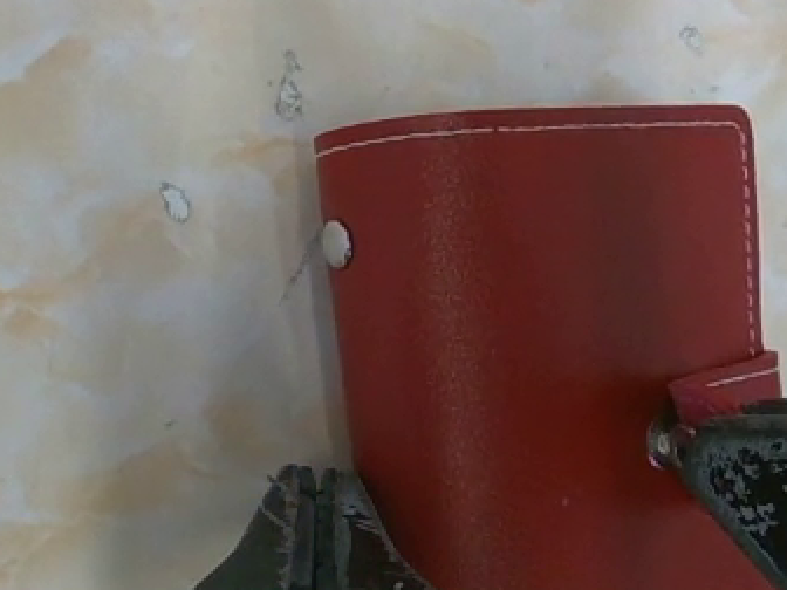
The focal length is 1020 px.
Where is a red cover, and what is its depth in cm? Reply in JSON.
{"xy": [546, 279], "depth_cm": 14.6}
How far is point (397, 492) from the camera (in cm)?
14.7
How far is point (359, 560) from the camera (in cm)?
10.9
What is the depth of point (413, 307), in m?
0.142
